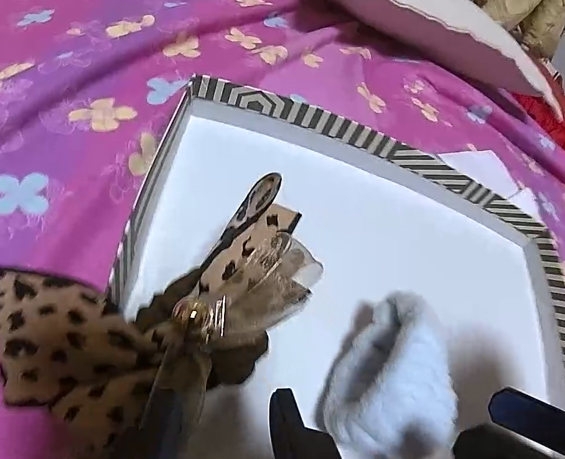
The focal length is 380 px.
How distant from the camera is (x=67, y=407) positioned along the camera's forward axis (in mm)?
96

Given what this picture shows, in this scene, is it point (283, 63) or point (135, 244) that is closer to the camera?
point (135, 244)

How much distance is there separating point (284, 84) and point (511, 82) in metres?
0.38

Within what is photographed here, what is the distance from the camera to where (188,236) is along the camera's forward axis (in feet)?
0.66

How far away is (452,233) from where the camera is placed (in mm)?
288

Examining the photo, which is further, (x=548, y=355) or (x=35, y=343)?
(x=548, y=355)

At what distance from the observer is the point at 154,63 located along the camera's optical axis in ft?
0.94

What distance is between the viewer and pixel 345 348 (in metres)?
0.20

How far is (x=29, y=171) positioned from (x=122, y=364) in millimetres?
155

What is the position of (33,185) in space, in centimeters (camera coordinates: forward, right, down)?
(19.0, -14.4, -3.3)

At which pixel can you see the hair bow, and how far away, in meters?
(128,346), 0.112 meters

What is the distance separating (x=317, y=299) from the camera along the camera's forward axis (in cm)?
20.9

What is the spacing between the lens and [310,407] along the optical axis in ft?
0.56

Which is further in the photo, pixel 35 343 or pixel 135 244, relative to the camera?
pixel 135 244

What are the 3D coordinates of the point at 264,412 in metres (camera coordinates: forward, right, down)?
(0.163, -0.007, 0.084)

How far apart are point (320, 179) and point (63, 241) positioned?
0.553ft

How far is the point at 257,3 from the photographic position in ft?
1.31

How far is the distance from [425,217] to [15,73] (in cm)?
32.5
